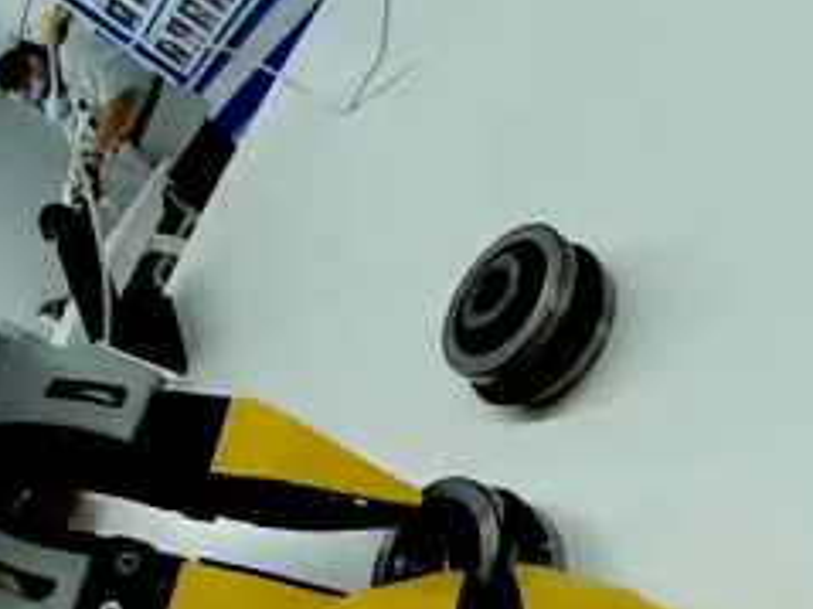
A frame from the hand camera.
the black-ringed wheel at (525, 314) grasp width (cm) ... 4.1
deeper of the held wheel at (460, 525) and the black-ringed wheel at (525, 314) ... black-ringed wheel
